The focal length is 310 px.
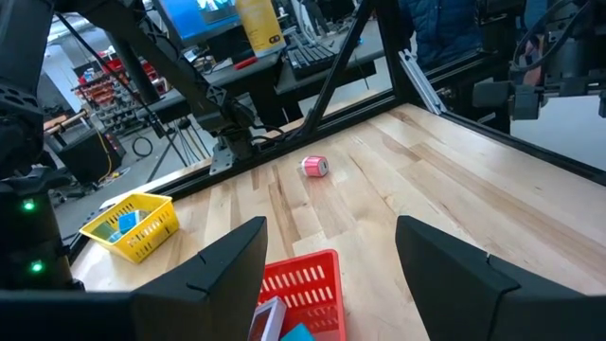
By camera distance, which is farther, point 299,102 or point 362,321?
point 299,102

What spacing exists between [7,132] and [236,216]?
0.298 meters

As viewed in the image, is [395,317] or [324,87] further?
[324,87]

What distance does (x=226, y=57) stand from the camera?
1116 millimetres

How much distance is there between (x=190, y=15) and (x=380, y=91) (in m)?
0.718

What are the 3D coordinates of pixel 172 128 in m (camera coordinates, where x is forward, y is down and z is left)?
(1.071, -0.157, 0.466)

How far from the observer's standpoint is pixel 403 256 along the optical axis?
98 millimetres

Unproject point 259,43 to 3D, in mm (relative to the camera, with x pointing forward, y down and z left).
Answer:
(961, -409, 144)

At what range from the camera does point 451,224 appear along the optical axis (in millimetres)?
330

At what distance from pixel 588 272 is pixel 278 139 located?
0.528 metres

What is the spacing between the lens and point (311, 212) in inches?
17.26

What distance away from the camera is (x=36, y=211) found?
11.29 inches

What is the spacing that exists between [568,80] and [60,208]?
188.73 inches

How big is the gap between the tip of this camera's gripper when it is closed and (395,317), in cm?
19.8

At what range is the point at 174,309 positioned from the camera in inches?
1.80

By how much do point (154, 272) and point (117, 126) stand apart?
531.3 centimetres

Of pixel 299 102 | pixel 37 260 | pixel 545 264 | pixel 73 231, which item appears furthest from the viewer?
pixel 73 231

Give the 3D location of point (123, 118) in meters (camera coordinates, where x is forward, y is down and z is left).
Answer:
(4.930, -0.882, 2.954)

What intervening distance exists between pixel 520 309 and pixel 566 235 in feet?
0.970

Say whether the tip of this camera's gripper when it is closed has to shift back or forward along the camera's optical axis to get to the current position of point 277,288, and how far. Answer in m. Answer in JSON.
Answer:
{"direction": "forward", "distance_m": 0.184}

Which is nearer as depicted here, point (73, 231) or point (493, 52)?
point (493, 52)

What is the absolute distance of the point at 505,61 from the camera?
653 mm

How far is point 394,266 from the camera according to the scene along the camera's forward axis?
0.309m

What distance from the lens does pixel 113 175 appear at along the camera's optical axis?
4.031 metres

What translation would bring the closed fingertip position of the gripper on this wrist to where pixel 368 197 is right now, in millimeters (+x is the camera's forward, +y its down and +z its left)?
(313, 14, -77)

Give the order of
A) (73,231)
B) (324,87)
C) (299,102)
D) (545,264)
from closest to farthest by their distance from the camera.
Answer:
(545,264) < (324,87) < (299,102) < (73,231)

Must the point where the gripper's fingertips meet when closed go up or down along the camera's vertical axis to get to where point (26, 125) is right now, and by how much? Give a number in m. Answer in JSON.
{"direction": "up", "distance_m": 0.064}
